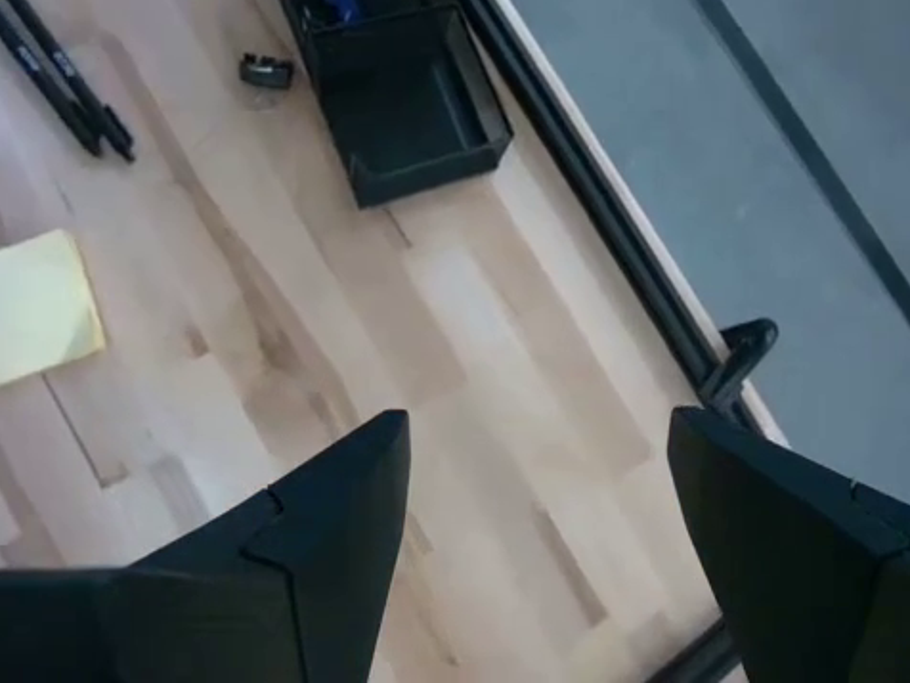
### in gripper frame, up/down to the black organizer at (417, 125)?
up by 41 millimeters

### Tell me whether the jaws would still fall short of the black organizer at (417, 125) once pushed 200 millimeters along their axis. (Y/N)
Y

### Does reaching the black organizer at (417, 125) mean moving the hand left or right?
left

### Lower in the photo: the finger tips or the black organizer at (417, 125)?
the finger tips

